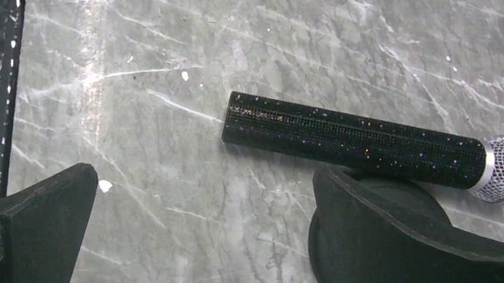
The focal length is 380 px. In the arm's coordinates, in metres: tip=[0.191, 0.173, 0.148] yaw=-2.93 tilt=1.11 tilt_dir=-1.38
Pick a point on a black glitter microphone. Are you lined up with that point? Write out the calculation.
Black glitter microphone: at (492, 167)
Spot straight below the gripper: (198, 196)
Gap right in the picture ≈ 0.204 m
Gap up in the picture ≈ 0.018 m
Picture right, in the arm's axes = (cos(yaw), sin(yaw)) = (cos(-2.93), sin(-2.93)) = (-0.978, -0.210)
Picture up, in the arm's axes = (-sin(yaw), cos(yaw)) = (0.210, -0.978)
Move = gap right · picture right + gap up · picture up = 0.204 · (-0.978, -0.210) + 0.018 · (0.210, -0.978) = (-0.196, -0.060) m
Target = tip + move = (0.191, 0.173) + (-0.196, -0.060) = (-0.005, 0.113) m
Distance to move = √((-0.196)² + (-0.060)²) = 0.205 m
Lined up (within 0.02 m)? 0.205 ≥ 0.02, so no
